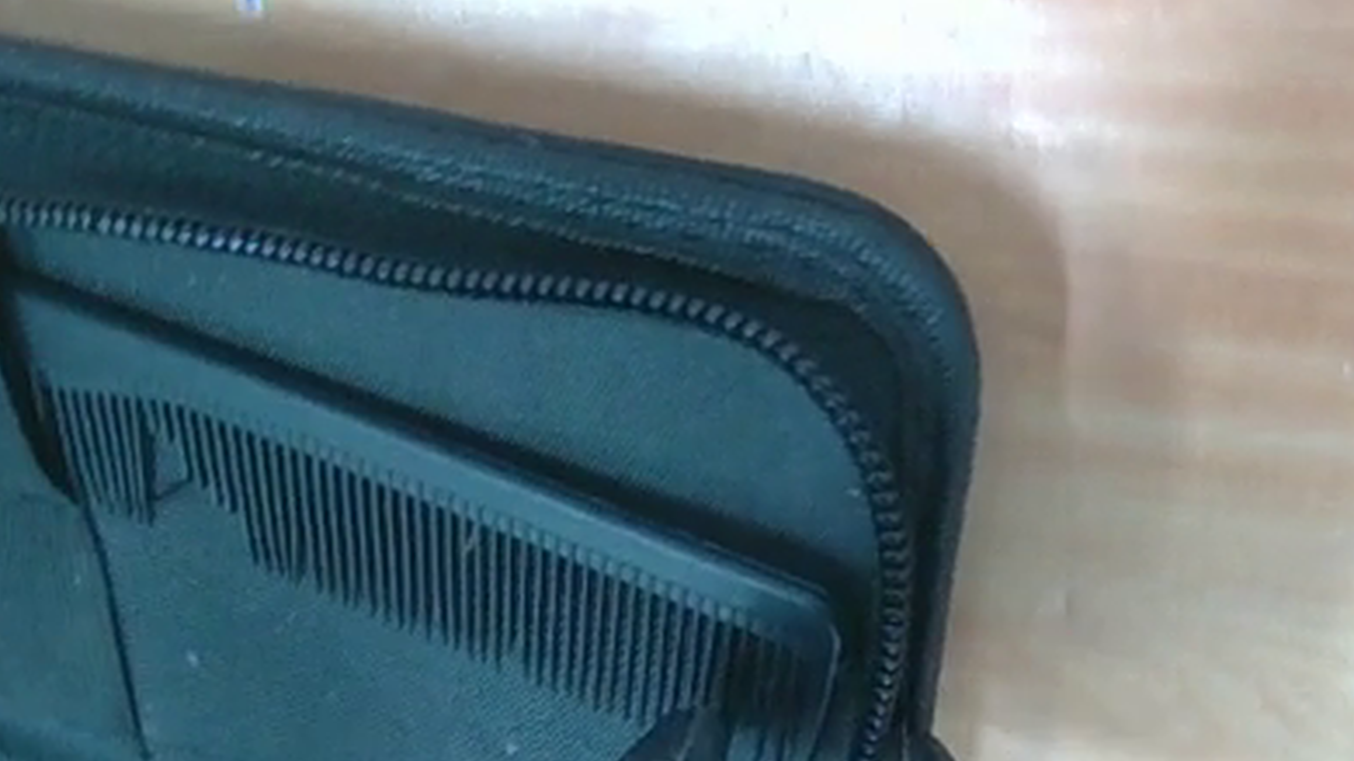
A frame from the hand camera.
Prompt: What's the real length of the black comb at (425, 536), longest dimension?
Options: 19.9 cm | 13.6 cm | 29.0 cm | 9.3 cm
Response: 9.3 cm

Prompt: camera to the black comb at (425, 536) distance pls
Options: 15.6 cm | 8.7 cm
Response: 15.6 cm

